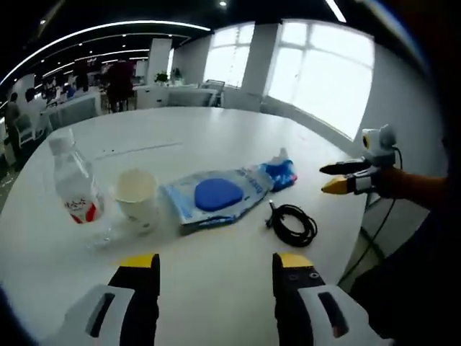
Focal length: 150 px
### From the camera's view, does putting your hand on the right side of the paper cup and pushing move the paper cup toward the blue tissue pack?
No

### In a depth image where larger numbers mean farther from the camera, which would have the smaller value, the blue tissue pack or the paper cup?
The paper cup

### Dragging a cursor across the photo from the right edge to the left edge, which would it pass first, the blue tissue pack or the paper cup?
The blue tissue pack

